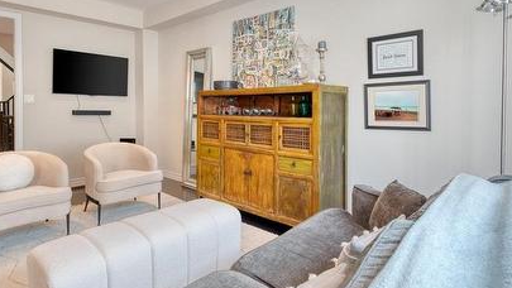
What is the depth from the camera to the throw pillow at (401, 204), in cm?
155.5
